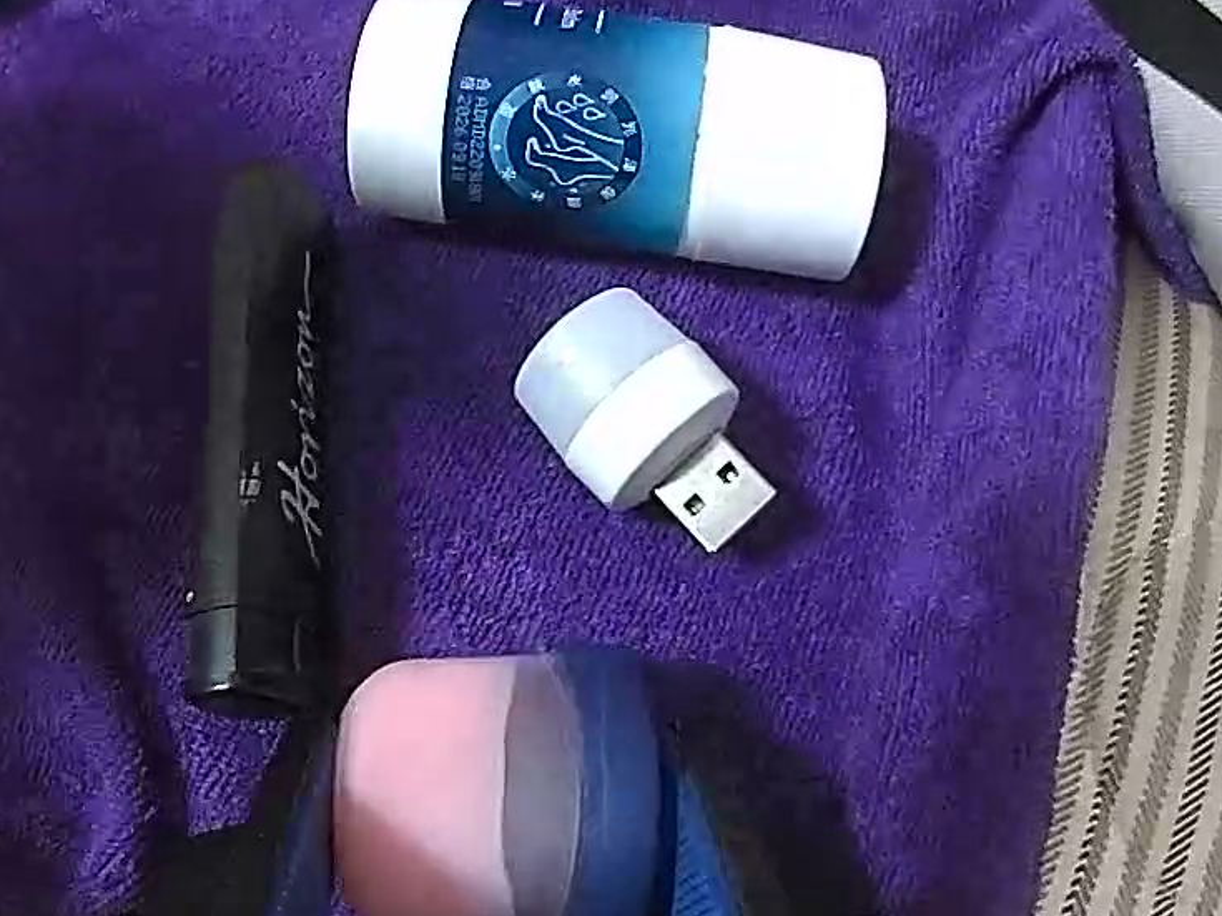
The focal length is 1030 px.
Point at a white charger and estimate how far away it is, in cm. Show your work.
Location: (620, 391)
Edge pixels: (553, 327), (747, 521)
Size in the image = √((747 - 553)² + (521 - 327)²) = 274 px
True size ≈ 3.4 cm
Distance from the camera = focal length × true size / size in the image = 1030 × 3.4 / 274 = 12.8 cm
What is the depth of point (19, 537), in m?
0.140
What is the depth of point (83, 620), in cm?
13.4
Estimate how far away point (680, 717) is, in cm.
12.8
